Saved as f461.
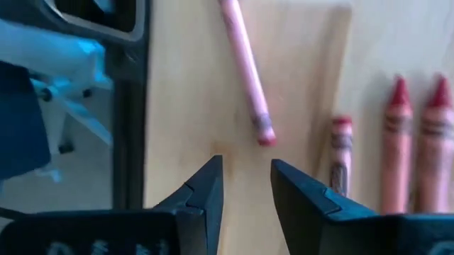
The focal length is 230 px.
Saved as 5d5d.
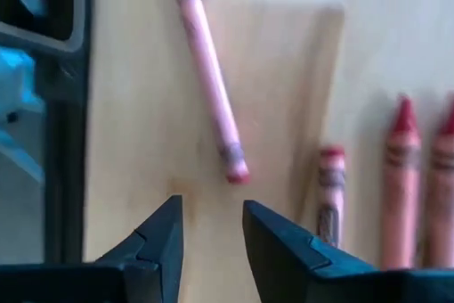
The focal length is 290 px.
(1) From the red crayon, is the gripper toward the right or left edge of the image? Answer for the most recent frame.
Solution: left
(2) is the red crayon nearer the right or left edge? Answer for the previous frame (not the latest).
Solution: right
